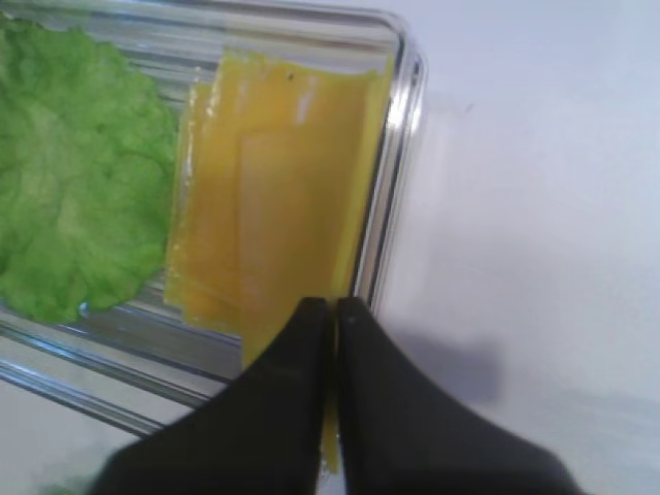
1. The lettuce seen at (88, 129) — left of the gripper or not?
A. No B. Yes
B
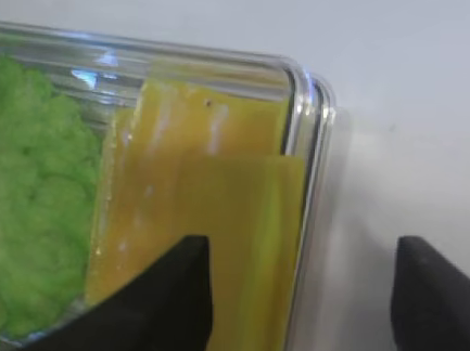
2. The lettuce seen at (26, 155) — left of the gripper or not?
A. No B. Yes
B
